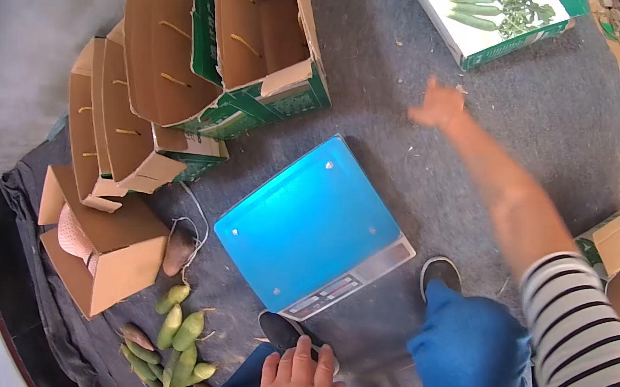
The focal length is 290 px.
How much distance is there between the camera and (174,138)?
477mm

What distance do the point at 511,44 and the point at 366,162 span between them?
421 mm

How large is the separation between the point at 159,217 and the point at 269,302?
16.30 inches

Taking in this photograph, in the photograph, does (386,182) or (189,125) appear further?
(386,182)

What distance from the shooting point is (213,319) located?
0.738m

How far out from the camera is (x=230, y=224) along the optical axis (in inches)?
23.16

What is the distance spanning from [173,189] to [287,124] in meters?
0.370

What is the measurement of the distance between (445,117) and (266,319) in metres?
0.613

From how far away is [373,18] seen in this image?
0.593 metres

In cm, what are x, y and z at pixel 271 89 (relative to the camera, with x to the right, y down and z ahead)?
(-4.7, -11.4, 30.1)

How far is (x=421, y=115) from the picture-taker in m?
0.459

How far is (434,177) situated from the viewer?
1.911 ft

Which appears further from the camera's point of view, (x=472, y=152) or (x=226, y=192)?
(x=226, y=192)

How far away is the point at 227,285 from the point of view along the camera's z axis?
71.8cm

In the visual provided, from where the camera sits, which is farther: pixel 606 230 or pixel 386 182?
pixel 386 182

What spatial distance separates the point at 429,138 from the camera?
0.582m

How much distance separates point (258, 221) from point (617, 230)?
2.387ft

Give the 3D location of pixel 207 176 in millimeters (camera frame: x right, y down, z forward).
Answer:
(-270, -43, 712)

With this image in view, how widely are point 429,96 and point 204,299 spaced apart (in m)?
0.749

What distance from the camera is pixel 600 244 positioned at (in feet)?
0.992

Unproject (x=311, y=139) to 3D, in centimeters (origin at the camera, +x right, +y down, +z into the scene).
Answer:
(0.1, -12.1, 64.1)
